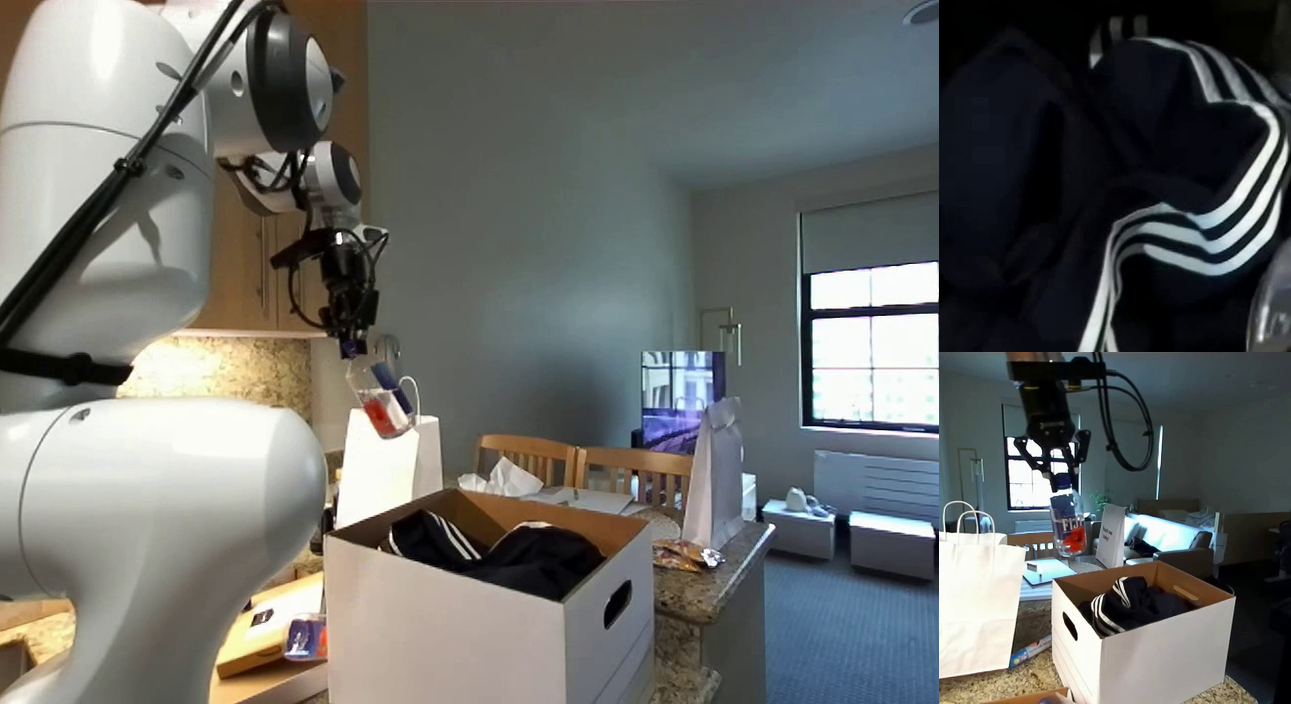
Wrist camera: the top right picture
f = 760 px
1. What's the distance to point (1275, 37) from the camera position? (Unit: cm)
56.2 cm
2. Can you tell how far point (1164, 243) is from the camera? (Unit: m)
0.527 m
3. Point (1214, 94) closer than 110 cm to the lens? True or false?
true
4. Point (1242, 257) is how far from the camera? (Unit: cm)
46.2 cm
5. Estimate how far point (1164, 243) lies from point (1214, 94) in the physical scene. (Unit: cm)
11.0 cm
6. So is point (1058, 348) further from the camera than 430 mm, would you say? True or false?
true
